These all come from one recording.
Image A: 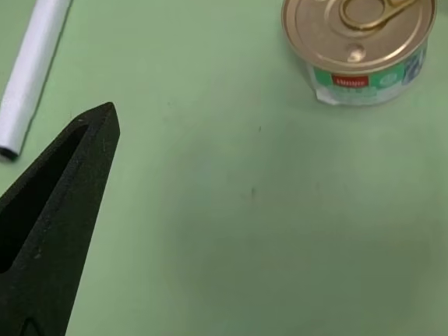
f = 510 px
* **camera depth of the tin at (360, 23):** 21.6 centimeters.
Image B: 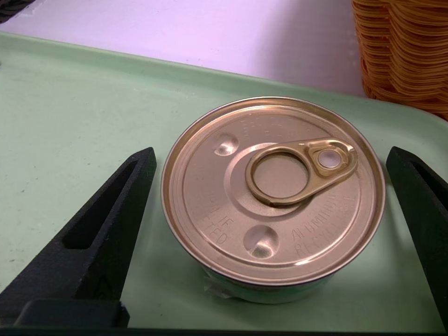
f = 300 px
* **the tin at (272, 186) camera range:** 9.7 centimeters.
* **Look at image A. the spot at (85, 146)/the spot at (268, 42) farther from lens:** The spot at (268, 42).
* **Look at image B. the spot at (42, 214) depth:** 13.8 centimeters.
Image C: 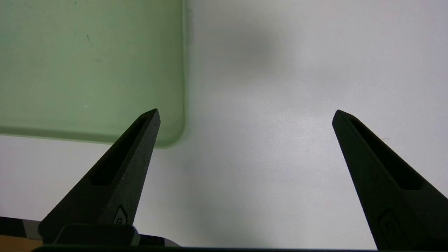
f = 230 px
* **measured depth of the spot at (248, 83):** 23.3 centimeters.
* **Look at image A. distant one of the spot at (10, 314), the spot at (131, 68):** The spot at (131, 68).
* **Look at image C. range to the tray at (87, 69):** 24.7 centimeters.
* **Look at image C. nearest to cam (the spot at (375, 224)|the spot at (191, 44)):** The spot at (375, 224).
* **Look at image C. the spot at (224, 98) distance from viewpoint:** 24.1 centimeters.
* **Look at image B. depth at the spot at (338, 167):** 9.6 centimeters.
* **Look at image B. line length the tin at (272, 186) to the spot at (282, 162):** 1.0 centimeters.
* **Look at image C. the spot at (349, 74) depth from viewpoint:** 21.8 centimeters.
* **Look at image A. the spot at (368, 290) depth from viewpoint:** 20.7 centimeters.
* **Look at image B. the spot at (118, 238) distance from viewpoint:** 8.8 centimeters.
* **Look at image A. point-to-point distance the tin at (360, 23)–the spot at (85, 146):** 15.4 centimeters.
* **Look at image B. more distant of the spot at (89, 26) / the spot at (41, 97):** The spot at (89, 26).
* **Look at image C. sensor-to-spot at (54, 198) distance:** 31.5 centimeters.
